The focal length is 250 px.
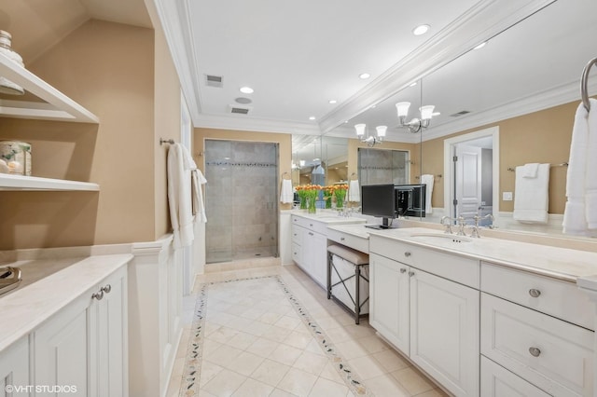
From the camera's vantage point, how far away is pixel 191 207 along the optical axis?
2170 mm

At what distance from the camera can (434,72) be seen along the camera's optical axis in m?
2.17

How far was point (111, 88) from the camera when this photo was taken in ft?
4.62

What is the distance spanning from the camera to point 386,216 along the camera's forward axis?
255cm

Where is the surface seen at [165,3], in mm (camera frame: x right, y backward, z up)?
(-841, -1563, 1236)

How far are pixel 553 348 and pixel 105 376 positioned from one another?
76.6 inches

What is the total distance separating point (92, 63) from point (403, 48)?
231 centimetres

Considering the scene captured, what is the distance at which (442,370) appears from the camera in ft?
4.85

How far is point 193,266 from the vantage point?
3559 mm

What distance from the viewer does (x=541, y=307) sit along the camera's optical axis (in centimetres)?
104

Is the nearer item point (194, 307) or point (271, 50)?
point (271, 50)

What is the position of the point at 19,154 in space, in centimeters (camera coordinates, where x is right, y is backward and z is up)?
(-126, -111, 20)

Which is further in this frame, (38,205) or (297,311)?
(297,311)

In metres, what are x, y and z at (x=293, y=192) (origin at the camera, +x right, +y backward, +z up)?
(-0.09, -4.57, 0.11)

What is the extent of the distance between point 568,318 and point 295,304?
90.9 inches

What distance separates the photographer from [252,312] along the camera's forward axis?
8.74ft

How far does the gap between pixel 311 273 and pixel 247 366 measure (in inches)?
71.8

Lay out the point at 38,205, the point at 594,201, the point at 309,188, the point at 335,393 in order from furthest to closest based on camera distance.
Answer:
the point at 309,188 > the point at 335,393 > the point at 38,205 > the point at 594,201

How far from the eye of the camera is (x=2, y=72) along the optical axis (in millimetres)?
810

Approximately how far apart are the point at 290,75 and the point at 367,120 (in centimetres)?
112

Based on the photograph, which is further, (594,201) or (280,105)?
(280,105)

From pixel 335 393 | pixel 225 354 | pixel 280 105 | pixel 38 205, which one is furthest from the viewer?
pixel 280 105

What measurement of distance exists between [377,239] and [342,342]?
0.93 meters
